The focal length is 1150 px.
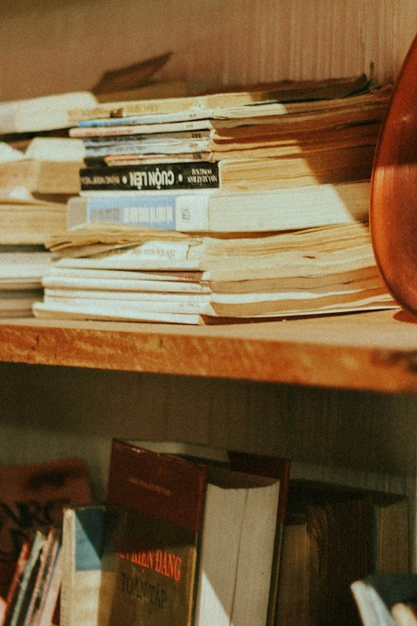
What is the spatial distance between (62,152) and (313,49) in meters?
0.33

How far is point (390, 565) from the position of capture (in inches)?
45.2

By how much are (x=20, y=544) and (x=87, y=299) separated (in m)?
0.44

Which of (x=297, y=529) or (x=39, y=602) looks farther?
(x=39, y=602)

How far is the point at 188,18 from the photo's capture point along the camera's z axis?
4.66 feet

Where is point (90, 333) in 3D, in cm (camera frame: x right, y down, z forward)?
(-10, 2, 102)

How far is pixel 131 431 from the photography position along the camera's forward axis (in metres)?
1.51

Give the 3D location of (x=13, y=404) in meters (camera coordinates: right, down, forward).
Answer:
(-0.28, 0.13, 1.70)

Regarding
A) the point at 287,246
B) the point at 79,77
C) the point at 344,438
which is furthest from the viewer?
the point at 79,77

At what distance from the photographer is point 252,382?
135 cm

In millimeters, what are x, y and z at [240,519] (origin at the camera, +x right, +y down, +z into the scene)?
(30, 188, 1064)

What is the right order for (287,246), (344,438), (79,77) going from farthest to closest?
(79,77)
(344,438)
(287,246)

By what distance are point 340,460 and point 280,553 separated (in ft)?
0.70

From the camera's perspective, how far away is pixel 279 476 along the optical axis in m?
1.08

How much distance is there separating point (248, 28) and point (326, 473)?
1.72 ft

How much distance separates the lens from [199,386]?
1.41 meters

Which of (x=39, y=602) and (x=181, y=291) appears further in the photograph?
(x=39, y=602)

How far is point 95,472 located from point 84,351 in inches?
22.3

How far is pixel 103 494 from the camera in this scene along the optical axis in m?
1.54

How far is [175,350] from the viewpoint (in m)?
0.93

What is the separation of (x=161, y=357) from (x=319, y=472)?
387mm

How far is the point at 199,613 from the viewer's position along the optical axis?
3.52ft
